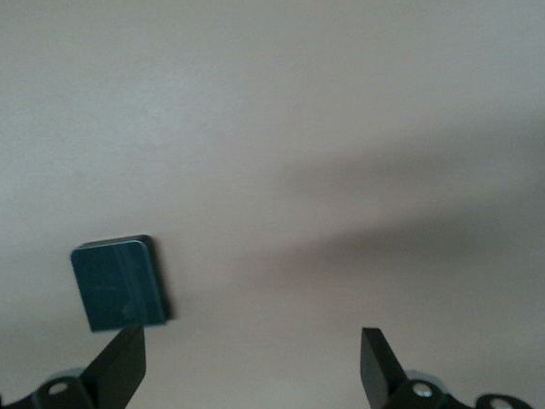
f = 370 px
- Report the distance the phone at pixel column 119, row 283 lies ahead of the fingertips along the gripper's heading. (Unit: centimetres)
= 16.6
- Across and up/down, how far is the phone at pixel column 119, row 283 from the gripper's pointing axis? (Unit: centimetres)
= 13.3 to the left, then 3.3 down
